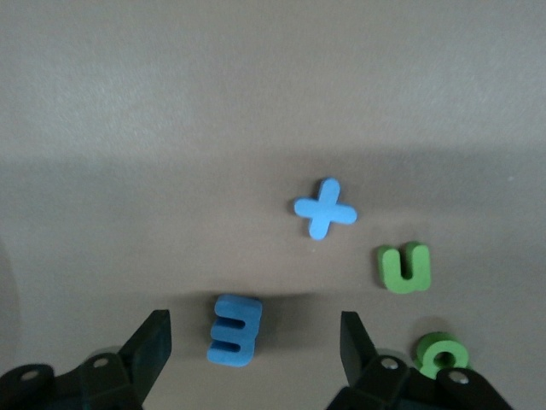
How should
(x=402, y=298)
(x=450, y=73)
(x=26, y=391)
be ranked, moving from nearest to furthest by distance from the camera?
(x=26, y=391) → (x=450, y=73) → (x=402, y=298)

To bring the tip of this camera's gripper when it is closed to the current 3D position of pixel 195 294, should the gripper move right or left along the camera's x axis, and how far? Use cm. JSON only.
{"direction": "left", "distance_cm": 3.2}

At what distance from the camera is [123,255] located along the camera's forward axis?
0.170 meters

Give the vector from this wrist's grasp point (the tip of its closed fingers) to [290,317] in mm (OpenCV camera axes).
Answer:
(18, -5, 11)

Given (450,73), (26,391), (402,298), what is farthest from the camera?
(402,298)

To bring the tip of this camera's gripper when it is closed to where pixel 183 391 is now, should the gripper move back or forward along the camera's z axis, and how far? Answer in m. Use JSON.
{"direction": "forward", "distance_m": 0.020}

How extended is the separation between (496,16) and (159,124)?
0.162m

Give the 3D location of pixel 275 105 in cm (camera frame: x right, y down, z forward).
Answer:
(0.0, -4.9, 15.6)

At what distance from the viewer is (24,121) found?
15.8cm

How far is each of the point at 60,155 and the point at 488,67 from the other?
0.208m

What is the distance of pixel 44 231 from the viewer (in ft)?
0.550

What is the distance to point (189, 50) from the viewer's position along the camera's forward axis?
15.1cm

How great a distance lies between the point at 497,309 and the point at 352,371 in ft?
0.326

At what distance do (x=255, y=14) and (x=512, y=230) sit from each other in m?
0.163

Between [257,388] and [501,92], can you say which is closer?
[501,92]

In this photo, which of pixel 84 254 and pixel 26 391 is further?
pixel 84 254

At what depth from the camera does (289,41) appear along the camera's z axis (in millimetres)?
150

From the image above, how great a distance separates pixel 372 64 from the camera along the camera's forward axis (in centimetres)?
15.2

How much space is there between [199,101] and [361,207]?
9.4cm

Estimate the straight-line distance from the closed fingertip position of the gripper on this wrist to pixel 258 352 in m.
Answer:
0.022

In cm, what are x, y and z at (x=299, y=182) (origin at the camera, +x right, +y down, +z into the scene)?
(1.2, -1.3, 16.2)

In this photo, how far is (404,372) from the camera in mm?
104

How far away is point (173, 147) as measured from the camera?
160 mm

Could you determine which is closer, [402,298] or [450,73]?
[450,73]

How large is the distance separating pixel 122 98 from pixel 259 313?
0.123 metres

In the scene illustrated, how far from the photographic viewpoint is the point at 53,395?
10.0 centimetres

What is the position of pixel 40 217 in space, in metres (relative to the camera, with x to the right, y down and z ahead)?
(-0.119, 0.004, 0.166)
